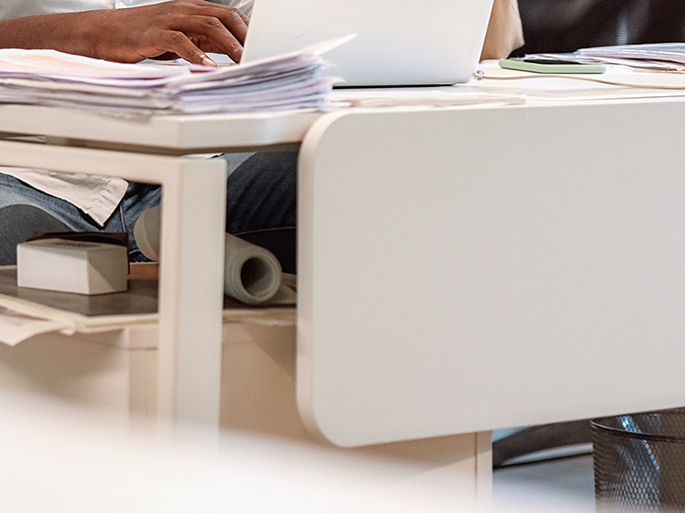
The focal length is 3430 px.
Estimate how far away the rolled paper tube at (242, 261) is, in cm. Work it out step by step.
Edges: (135, 224), (295, 294)
Physical size ≈ 14.8 cm
Apparent size = √((295 − 135)² + (294 − 224)²) = 175 px
Distance from the camera = focal length × physical size / apparent size = 3430 × 14.8 / 175 = 290.1 cm
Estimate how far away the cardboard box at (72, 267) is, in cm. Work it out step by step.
Edges: (17, 262), (128, 270)
Physical size ≈ 9.5 cm
Apparent size = √((128 − 17)² + (270 − 262)²) = 111 px
Distance from the camera = focal length × physical size / apparent size = 3430 × 9.5 / 111 = 293.6 cm
